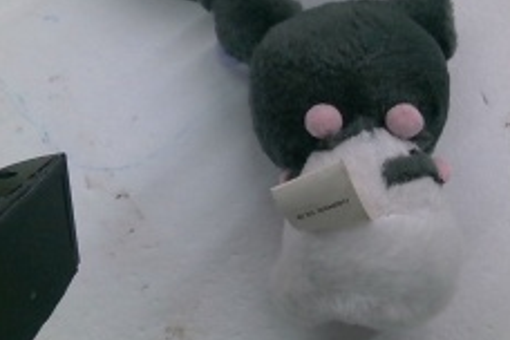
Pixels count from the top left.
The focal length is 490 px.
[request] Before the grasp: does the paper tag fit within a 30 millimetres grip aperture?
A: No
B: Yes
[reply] B
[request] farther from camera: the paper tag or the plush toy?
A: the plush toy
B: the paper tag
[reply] A
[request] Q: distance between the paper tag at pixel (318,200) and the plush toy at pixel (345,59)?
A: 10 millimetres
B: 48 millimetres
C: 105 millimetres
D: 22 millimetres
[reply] B
